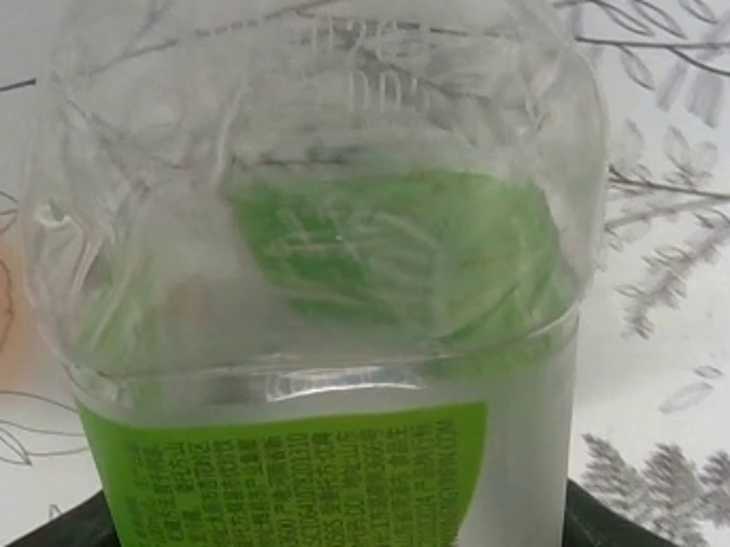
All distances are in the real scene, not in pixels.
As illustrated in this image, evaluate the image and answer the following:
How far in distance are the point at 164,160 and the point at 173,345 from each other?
0.051 meters

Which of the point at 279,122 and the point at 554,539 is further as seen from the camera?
the point at 279,122

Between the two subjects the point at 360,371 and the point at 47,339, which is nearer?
the point at 360,371

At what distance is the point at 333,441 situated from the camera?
0.079 m

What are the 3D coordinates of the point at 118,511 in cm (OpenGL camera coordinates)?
(-2.6, -2.5, -8.6)

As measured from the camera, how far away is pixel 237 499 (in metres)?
0.081

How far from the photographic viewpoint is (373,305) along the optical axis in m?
0.081

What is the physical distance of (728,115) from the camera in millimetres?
129

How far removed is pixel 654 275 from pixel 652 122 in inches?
1.03

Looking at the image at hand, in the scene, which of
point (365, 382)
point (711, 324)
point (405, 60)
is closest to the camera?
point (365, 382)

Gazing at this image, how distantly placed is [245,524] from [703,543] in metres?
0.123

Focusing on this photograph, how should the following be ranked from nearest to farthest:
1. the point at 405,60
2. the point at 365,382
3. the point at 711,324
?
the point at 365,382 < the point at 405,60 < the point at 711,324

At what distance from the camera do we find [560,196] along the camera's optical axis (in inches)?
5.25

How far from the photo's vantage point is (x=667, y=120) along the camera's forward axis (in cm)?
12.9

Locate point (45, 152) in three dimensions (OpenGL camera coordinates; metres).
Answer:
(-0.049, 0.018, -0.128)

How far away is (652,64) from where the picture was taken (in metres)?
0.125

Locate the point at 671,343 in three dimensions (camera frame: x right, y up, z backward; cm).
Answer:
(5.4, -1.2, -14.6)

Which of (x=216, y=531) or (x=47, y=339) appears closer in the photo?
(x=216, y=531)

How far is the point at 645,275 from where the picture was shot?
0.140 meters

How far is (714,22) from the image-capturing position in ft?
0.402

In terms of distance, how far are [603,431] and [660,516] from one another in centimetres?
2.6

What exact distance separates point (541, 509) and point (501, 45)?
6.7cm
